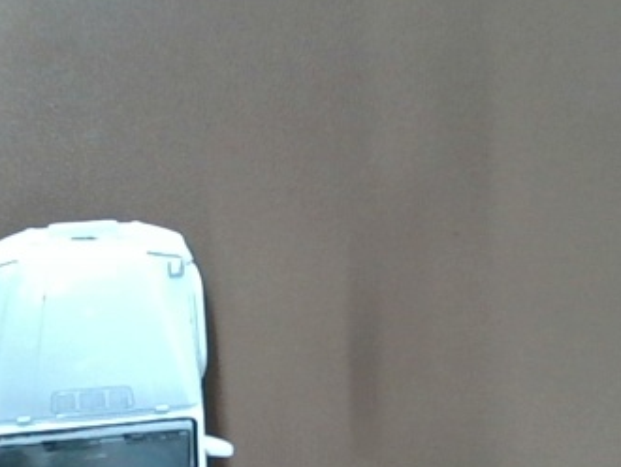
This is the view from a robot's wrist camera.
> Does the point at [51, 225] appear deeper in the image than the point at [514, 14]?
No.
> Does the point at [573, 48] appear deeper in the image than the point at [93, 172]?
Yes.
> Compute the depth of the point at [296, 292] in camera coordinates. A rough figure will do. Reply in plain English.
Roughly 187 millimetres.
> Say the depth of the point at [379, 447]. A rough figure will do. Reply in plain English.
Somewhere near 193 millimetres.
> Measure the straight-line distance from the point at [379, 447] to the point at [93, 172]. A rough figure will do. Reply in plain English.
Around 102 millimetres, point to point.
> is the point at [270, 330] further away than 500 millimetres from cam
No.
> Give an estimate of the distance between the point at [270, 330] and the point at [514, 14]. A rough figure will do. Reply in plain English.
The distance is about 102 millimetres.
